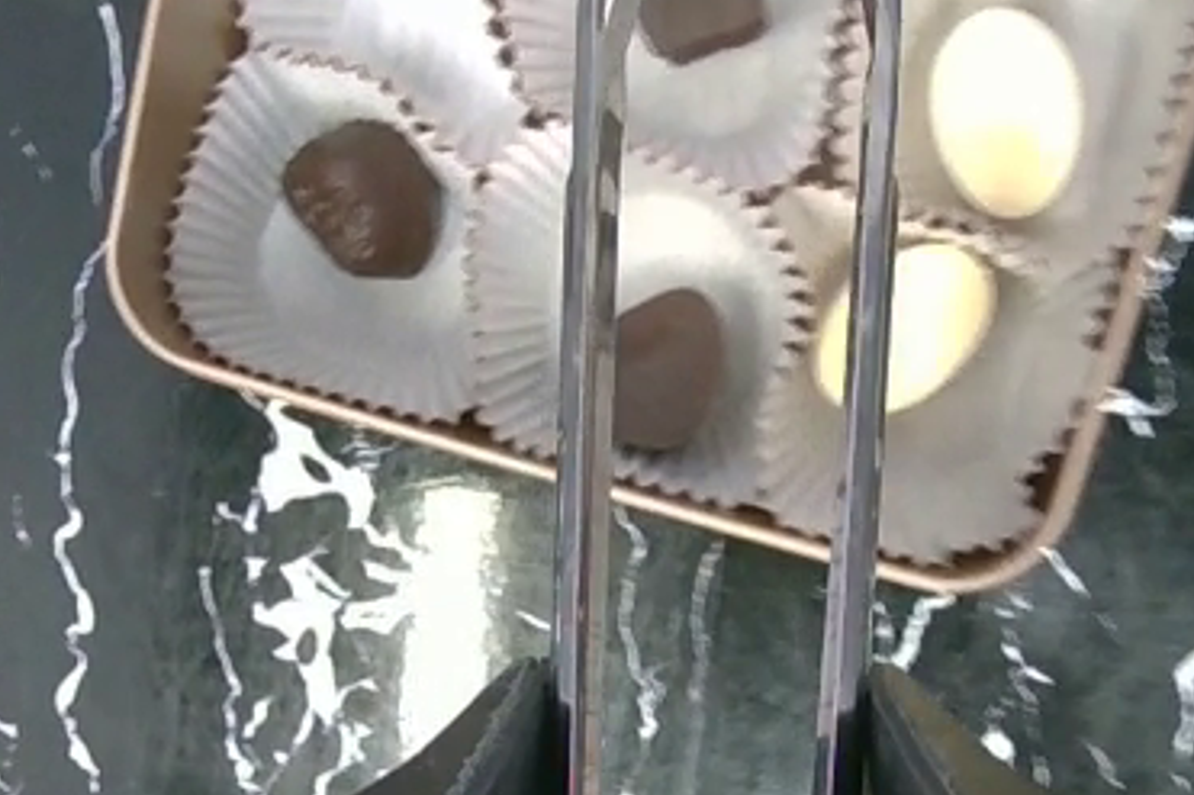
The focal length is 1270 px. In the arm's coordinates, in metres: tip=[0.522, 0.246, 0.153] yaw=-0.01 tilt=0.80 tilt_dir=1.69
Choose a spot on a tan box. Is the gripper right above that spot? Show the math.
Tan box: at (207, 46)
Where the gripper would land: (793, 561)
Error right in the image ≈ -0.112 m
Error up in the image ≈ 0.107 m
Image right, in the arm's axes = (cos(yaw), sin(yaw)) = (cos(-0.01), sin(-0.01)) = (1.000, -0.010)
Image up, in the arm's axes = (-sin(yaw), cos(yaw)) = (0.010, 1.000)
Move = error right × image right + error up × image up = -0.112 × (1.000, -0.010) + 0.107 × (0.010, 1.000) = (-0.111, 0.108) m
New position = tip + move = (0.522, 0.246) + (-0.111, 0.108) = (0.411, 0.354) m
Distance to move = √((-0.111)² + 0.108²) = 0.155 m
Lined up (within 0.02 m)? 0.155 ≥ 0.02, so no
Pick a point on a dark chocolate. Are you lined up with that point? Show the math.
Dark chocolate: at (674, 336)
Where the gripper would land: (793, 561)
Error right in the image ≈ -0.022 m
Error up in the image ≈ 0.049 m
Image right, in the arm's axes = (cos(yaw), sin(yaw)) = (cos(-0.01), sin(-0.01)) = (1.000, -0.010)
Image up, in the arm's axes = (-sin(yaw), cos(yaw)) = (0.010, 1.000)
Move = error right × image right + error up × image up = -0.022 × (1.000, -0.010) + 0.049 × (0.010, 1.000) = (-0.022, 0.049) m
New position = tip + move = (0.522, 0.246) + (-0.022, 0.049) = (0.500, 0.295) m
Distance to move = √((-0.022)² + 0.049²) = 0.054 m
Lined up (within 0.02 m)? 0.054 ≥ 0.02, so no
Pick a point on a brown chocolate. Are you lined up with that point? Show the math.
Brown chocolate: at (358, 181)
Where the gripper would land: (793, 561)
Error right in the image ≈ -0.087 m
Error up in the image ≈ 0.081 m
Image right, in the arm's axes = (cos(yaw), sin(yaw)) = (cos(-0.01), sin(-0.01)) = (1.000, -0.010)
Image up, in the arm's axes = (-sin(yaw), cos(yaw)) = (0.010, 1.000)
Move = error right × image right + error up × image up = -0.087 × (1.000, -0.010) + 0.081 × (0.010, 1.000) = (-0.086, 0.082) m
New position = tip + move = (0.522, 0.246) + (-0.086, 0.082) = (0.436, 0.328) m
Distance to move = √((-0.086)² + 0.082²) = 0.119 m
Lined up (within 0.02 m)? 0.119 ≥ 0.02, so no
